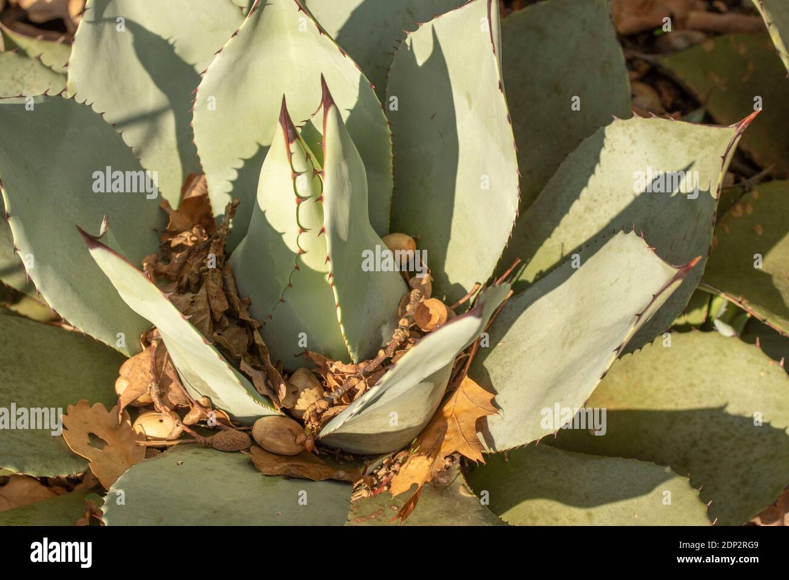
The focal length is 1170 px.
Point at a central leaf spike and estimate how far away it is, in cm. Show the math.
Pixel: (315, 248)
Opposite edges: (323, 80), (328, 354)
Apparent size = √((328 - 323)² + (354 - 80)²) = 274 px
Actual size ≈ 13.3 cm
Depth = focal length · actual size / apparent size = 1170 · 13.3 / 274 = 56.8 cm
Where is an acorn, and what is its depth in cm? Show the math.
Pixel: (278, 435)
Opposite edges: (252, 426), (303, 443)
Apparent size = √((303 - 252)² + (443 - 426)²) = 54 px
Actual size ≈ 2.7 cm
Depth = focal length · actual size / apparent size = 1170 · 2.7 / 54 = 58.5 cm
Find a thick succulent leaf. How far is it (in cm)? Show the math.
Pixel: (354, 242)
Opposite edges: (326, 86), (373, 356)
Apparent size = √((373 - 326)² + (356 - 86)²) = 274 px
Actual size ≈ 13.1 cm
Depth = focal length · actual size / apparent size = 1170 · 13.1 / 274 = 55.9 cm
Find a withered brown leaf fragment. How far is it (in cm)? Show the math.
Pixel: (446, 438)
Opposite edges: (399, 515), (484, 389)
Apparent size = √((484 - 399)² + (515 - 389)²) = 152 px
Actual size ≈ 8.0 cm
Depth = focal length · actual size / apparent size = 1170 · 8.0 / 152 = 61.6 cm
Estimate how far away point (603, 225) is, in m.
0.64
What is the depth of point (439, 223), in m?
0.64
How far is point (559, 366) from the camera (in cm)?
58.0
